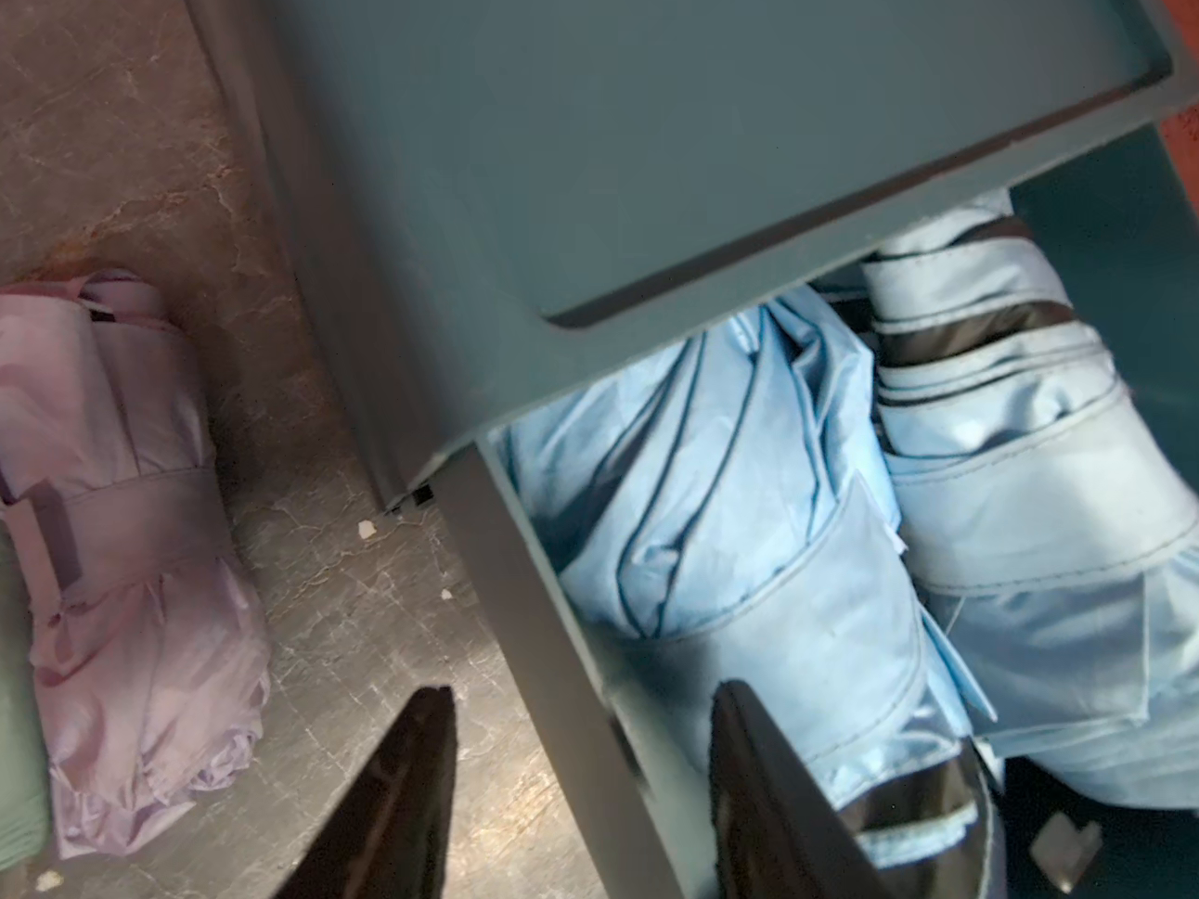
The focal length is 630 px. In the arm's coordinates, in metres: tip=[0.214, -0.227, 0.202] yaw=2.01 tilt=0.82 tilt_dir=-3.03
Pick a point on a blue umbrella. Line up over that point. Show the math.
Blue umbrella: pixel (740, 503)
Spot straight below the gripper: (582, 714)
Error right in the image ~ 0.020 m
Error up in the image ~ 0.028 m
Image right, in the arm's axes = (cos(yaw), sin(yaw)) = (cos(2.01), sin(2.01)) = (-0.425, 0.905)
Image up, in the arm's axes = (-sin(yaw), cos(yaw)) = (-0.905, -0.425)
Move = error right * image right + error up * image up = 0.020 * (-0.425, 0.905) + 0.028 * (-0.905, -0.425) = (-0.034, 0.006) m
Goal = tip + move = (0.214, -0.227) + (-0.034, 0.006) = (0.180, -0.221) m
Distance to move = sqrt((-0.034)**2 + 0.006**2) = 0.035 m
Lined up already (within 0.02 m)? 0.035 >= 0.02, so no
